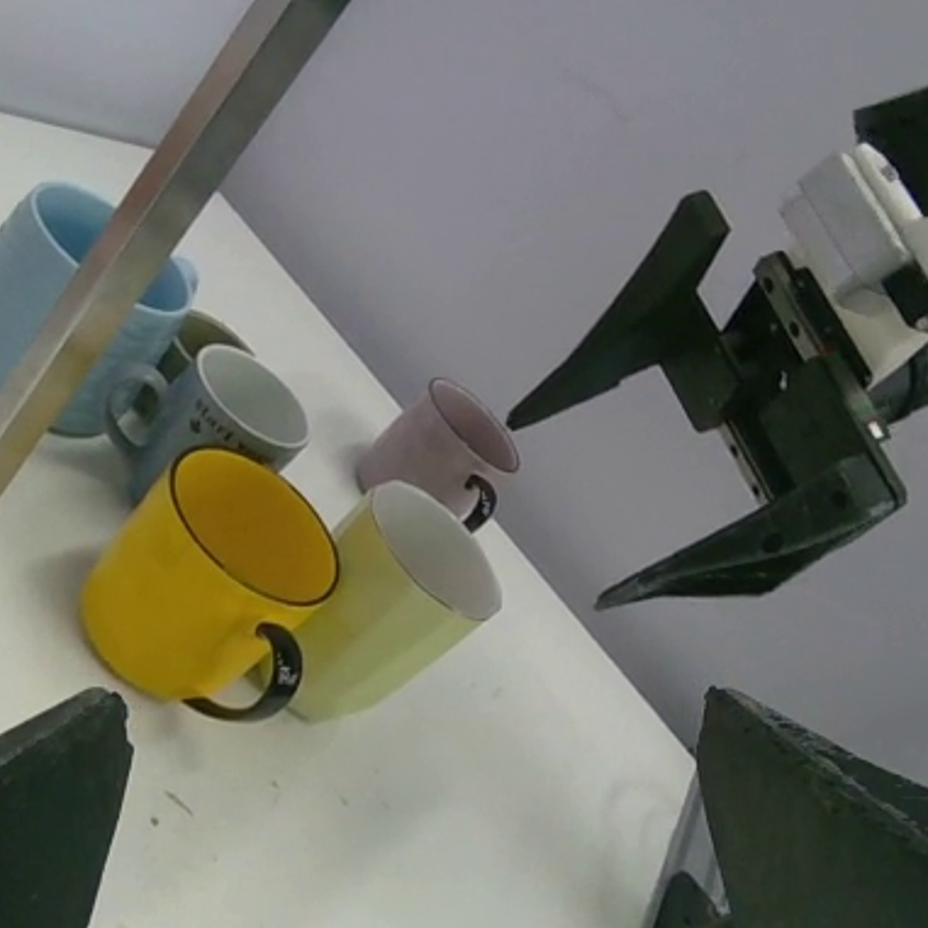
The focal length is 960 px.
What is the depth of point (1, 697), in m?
0.372
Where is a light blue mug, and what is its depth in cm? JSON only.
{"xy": [6, 295], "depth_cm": 45.2}
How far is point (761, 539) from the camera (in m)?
0.357
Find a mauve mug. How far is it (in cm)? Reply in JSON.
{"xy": [449, 446], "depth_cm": 64.1}
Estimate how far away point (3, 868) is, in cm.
10.4
